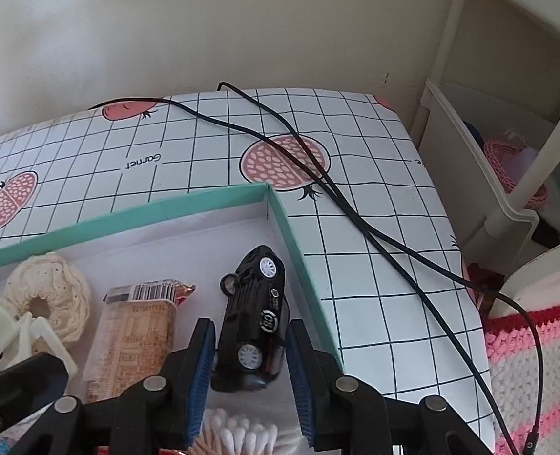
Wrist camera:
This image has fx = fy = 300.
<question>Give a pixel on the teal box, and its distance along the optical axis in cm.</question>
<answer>(311,300), 14 centimeters</answer>
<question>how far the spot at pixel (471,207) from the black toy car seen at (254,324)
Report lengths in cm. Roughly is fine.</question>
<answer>26 centimeters</answer>
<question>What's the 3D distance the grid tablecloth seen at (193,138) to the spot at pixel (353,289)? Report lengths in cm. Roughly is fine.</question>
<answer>17 centimeters</answer>
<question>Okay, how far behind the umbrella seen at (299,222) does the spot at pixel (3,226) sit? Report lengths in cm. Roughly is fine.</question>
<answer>no umbrella visible</answer>
